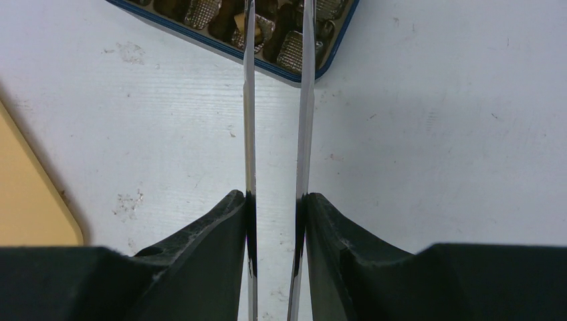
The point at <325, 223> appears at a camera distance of ten centimetres.
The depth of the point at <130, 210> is twenty-nine centimetres.
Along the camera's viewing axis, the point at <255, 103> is twenty-six centimetres out.
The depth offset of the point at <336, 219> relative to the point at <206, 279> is three centimetres.
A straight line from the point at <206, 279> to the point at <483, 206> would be twenty-eight centimetres long.
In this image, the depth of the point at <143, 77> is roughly twenty-six centimetres.
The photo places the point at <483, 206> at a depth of twenty-seven centimetres.
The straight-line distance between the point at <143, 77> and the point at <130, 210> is thirteen centimetres.
